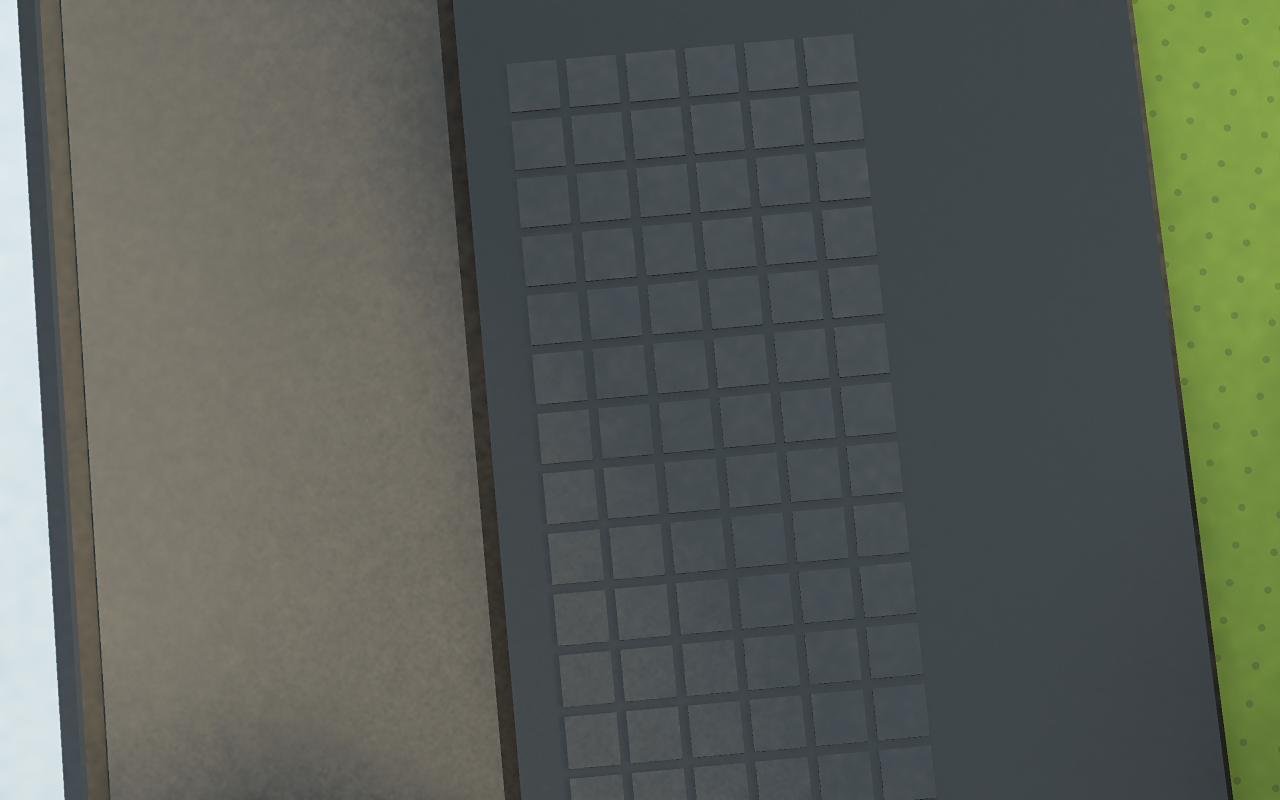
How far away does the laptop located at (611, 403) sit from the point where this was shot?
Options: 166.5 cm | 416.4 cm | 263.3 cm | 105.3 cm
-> 105.3 cm
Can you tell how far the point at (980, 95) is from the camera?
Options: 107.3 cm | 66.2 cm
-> 107.3 cm
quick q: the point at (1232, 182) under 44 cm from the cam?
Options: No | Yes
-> No
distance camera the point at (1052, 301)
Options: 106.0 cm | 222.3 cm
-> 106.0 cm
